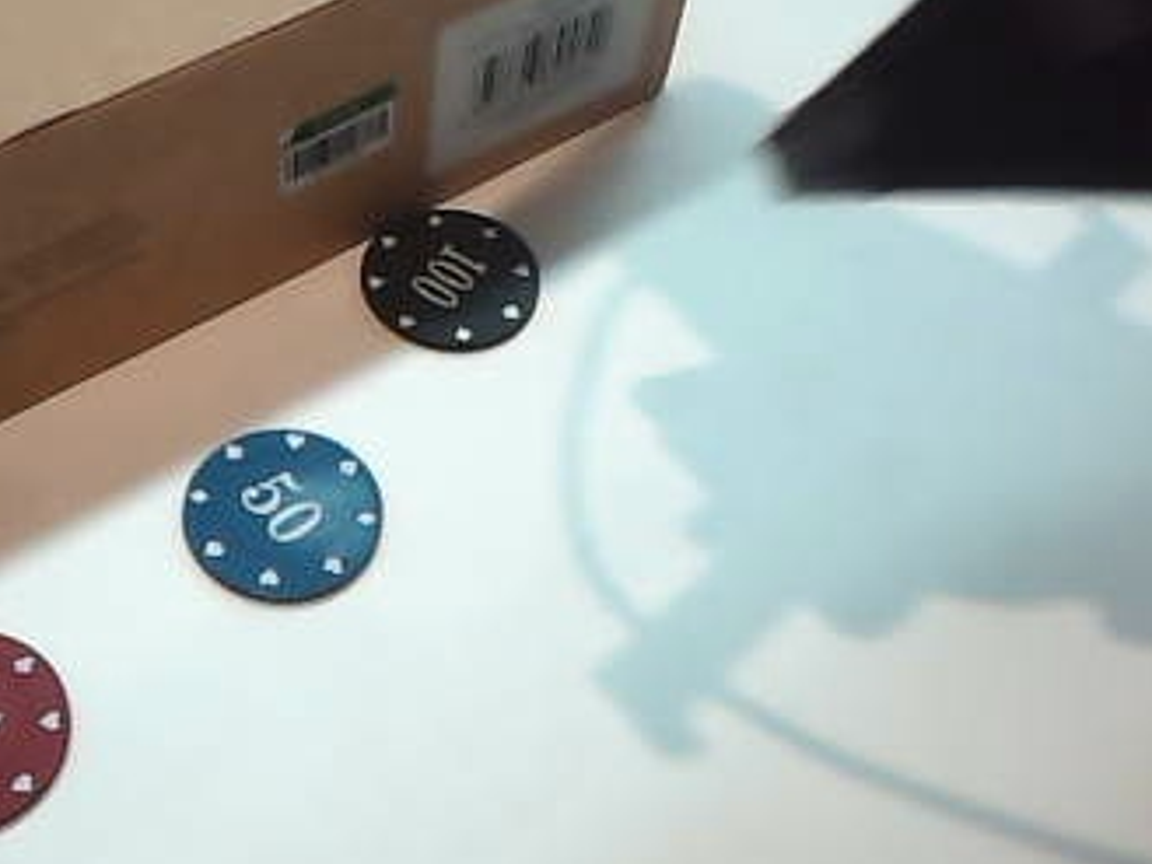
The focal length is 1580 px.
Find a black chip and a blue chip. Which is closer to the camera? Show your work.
Black chip: pixel (453, 281), depth ≈ 33.9 cm
Blue chip: pixel (281, 508), depth ≈ 30.4 cm
Compare the depths: 30.4 < 33.9
Answer: blue chip
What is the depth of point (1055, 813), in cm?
27.8
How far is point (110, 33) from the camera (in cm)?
28.1
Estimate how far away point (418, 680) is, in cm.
28.6
